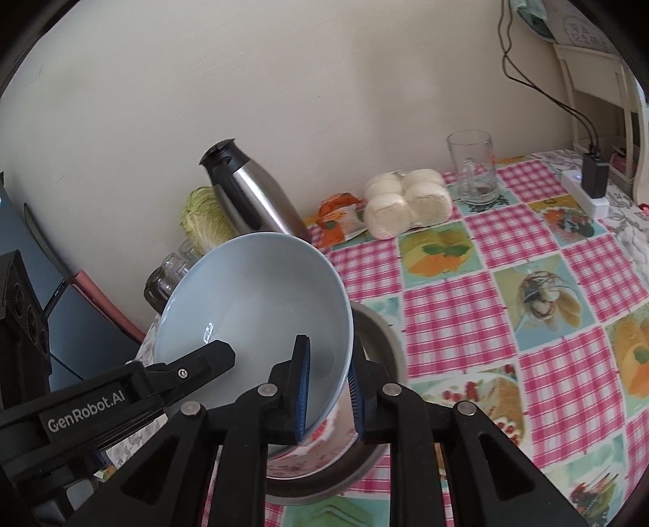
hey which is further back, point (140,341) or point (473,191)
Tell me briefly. Point (140,341), it's more distant.
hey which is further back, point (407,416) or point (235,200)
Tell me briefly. Point (235,200), it's more distant.
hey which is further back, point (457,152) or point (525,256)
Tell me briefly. Point (457,152), it's more distant.
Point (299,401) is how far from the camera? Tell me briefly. Roughly 7.5 cm.
